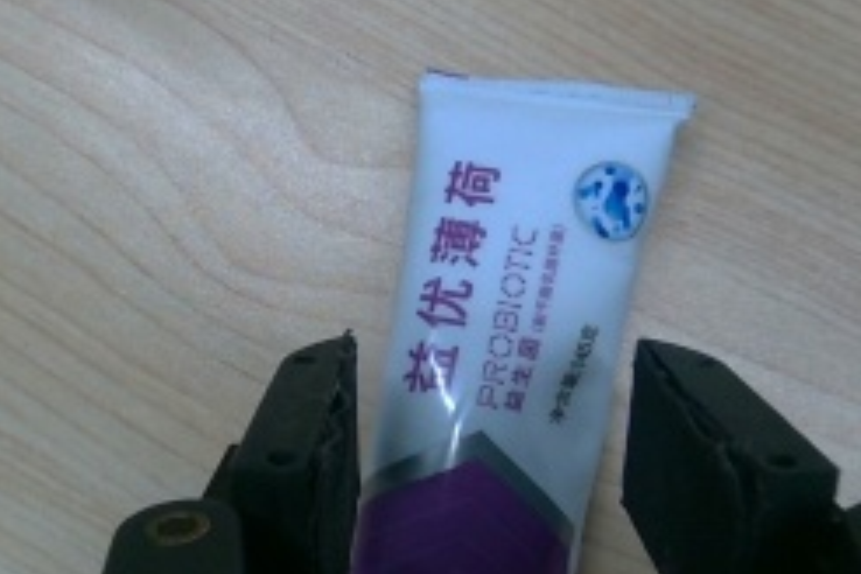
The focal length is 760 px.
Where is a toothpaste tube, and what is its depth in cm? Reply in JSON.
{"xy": [540, 166], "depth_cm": 12.1}
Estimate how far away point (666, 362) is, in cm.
9.1
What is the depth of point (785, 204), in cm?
13.1
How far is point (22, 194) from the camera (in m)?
0.14
